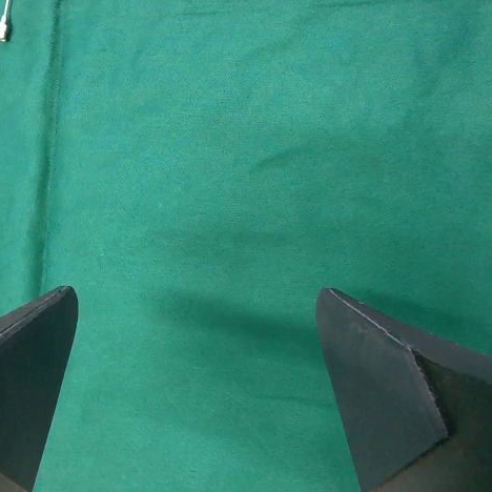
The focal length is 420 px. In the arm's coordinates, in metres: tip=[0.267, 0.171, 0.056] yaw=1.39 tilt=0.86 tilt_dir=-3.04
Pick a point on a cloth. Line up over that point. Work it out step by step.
Cloth: pixel (200, 158)
Going straight down, the gripper lands at: (225, 270)
Error right in the image ≈ -0.013 m
Error up in the image ≈ 0.055 m
Image right, in the arm's axes = (cos(yaw), sin(yaw)) = (cos(1.39), sin(1.39)) = (0.180, 0.984)
Image up, in the arm's axes = (-sin(yaw), cos(yaw)) = (-0.984, 0.180)
Move = error right × image right + error up × image up = -0.013 × (0.180, 0.984) + 0.055 × (-0.984, 0.180) = (-0.056, -0.003) m
New position = tip + move = (0.267, 0.171) + (-0.056, -0.003) = (0.211, 0.168) m
Length of the move = √((-0.056)² + (-0.003)²) = 0.056 m
Lined up before moving (within 0.02 m)? 0.056 ≥ 0.02, so no
